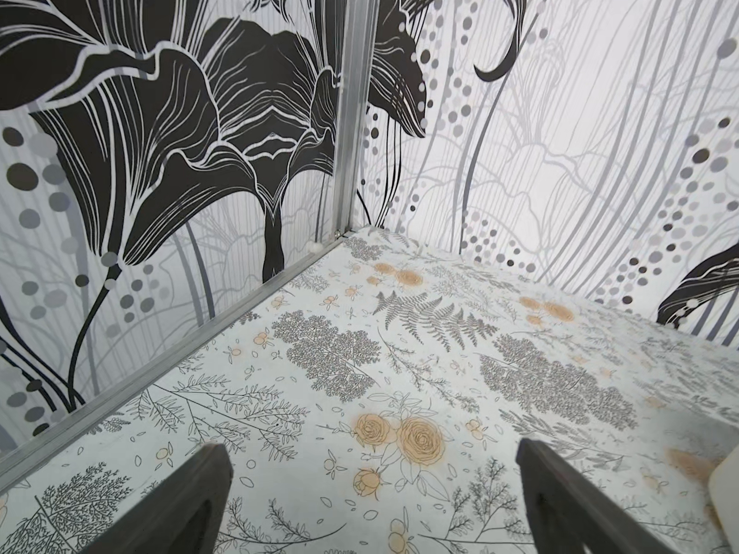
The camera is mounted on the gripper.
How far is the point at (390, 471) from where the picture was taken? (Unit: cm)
23.1 cm.

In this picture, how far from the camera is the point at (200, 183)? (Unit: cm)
31.6 cm.

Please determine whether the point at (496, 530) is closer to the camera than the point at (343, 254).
Yes.

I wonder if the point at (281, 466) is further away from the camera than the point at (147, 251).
No.

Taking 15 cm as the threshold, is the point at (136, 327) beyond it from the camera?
Yes.

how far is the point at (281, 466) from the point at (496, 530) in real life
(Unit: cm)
15.4 cm.

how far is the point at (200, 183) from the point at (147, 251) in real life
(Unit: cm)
8.0 cm.

